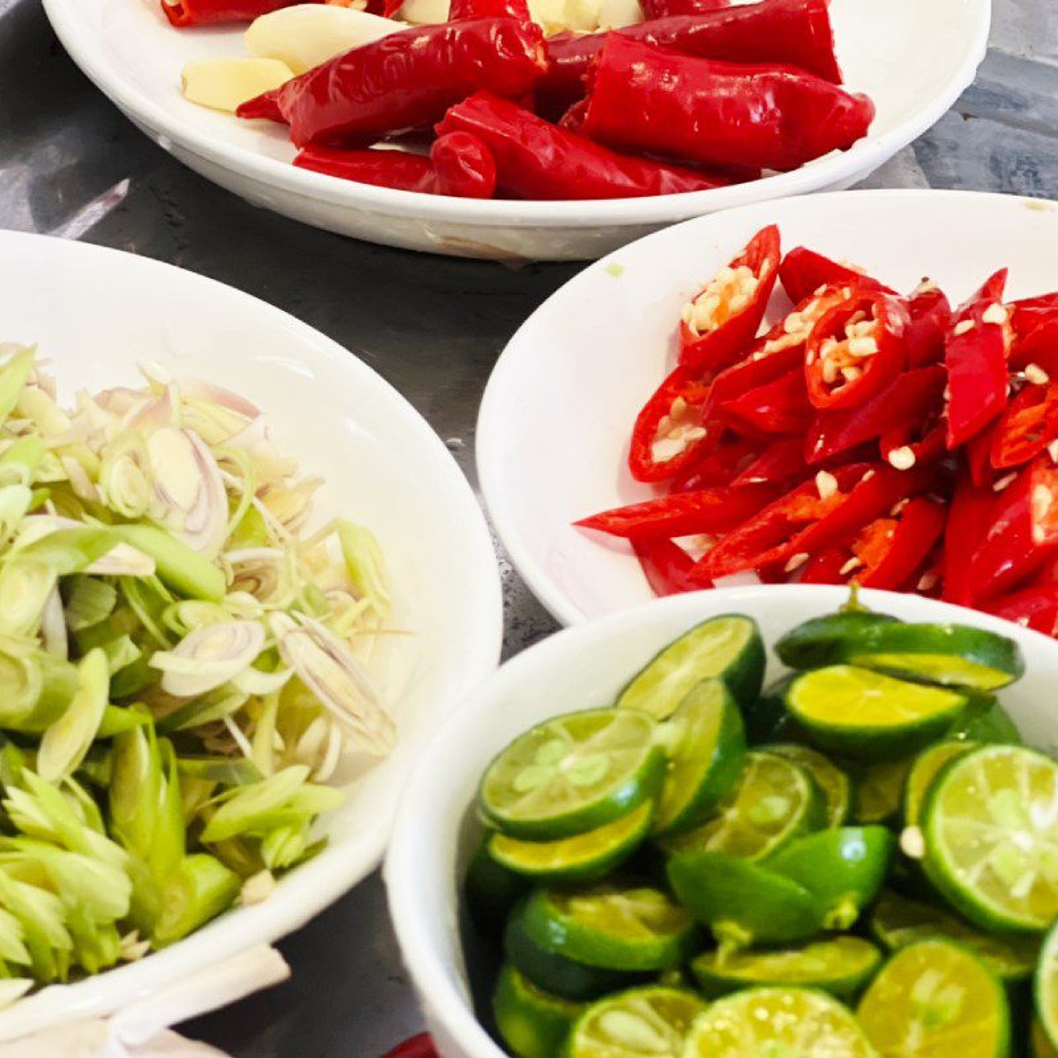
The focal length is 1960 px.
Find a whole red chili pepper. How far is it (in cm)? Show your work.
Pixel: (406, 80)
Endpoints: (240, 114), (541, 42)
Size in pixels = sqrt((541 - 240)**2 + (114 - 42)**2) = 309 px
Actual size ~ 6.9 cm
Distance from the camera = focal length * actual size / size in pixels = 1960 * 6.9 / 309 = 43.8 cm
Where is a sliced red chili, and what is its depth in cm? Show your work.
Pixel: (811, 517)
Endpoints: (694, 570), (919, 470)
Size in pixels = sqrt((919 - 694)**2 + (570 - 470)**2) = 246 px
Actual size ~ 4.5 cm
Distance from the camera = focal length * actual size / size in pixels = 1960 * 4.5 / 246 = 35.9 cm
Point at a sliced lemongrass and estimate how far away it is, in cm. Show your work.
Pixel: (335, 680)
Endpoints: (281, 614), (392, 749)
Size in pixels = sqrt((392 - 281)**2 + (749 - 614)**2) = 175 px
Actual size ~ 2.7 cm
Distance from the camera = focal length * actual size / size in pixels = 1960 * 2.7 / 175 = 30.2 cm
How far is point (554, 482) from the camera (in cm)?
36.6
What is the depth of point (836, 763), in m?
0.252
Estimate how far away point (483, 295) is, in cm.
43.8
